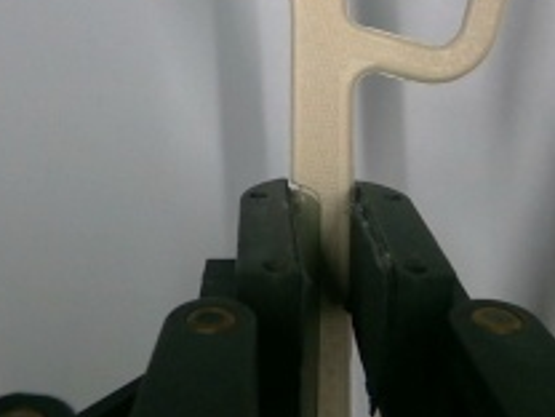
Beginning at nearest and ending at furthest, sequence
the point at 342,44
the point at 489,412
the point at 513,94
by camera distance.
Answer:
1. the point at 489,412
2. the point at 342,44
3. the point at 513,94

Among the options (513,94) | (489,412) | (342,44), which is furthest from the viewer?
(513,94)

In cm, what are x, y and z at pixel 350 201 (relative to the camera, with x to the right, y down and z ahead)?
(1.1, -0.1, 9.1)

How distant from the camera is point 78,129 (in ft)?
0.489

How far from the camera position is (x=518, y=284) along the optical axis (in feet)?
0.463

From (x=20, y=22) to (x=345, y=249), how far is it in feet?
0.362

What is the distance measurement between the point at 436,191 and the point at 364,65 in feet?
0.205

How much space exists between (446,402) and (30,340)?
0.121 metres

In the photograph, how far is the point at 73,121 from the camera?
0.489ft

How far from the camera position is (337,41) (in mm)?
86

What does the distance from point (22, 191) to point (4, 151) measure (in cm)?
1.2

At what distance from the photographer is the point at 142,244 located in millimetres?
150

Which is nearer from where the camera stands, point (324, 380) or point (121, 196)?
point (324, 380)

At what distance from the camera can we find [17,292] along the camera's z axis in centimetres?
15.5

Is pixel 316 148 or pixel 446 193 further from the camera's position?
pixel 446 193

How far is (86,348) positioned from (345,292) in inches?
3.55

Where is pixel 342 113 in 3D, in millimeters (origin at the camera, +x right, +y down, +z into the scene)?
(10, -14, 88)

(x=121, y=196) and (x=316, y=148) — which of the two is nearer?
(x=316, y=148)

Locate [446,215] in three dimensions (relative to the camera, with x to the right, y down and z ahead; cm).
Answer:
(4.1, 0.2, 14.2)

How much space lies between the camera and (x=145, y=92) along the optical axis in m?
0.146

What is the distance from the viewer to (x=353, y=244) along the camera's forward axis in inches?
3.51

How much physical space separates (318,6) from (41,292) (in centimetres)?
11.1

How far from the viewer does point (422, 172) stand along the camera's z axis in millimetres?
141
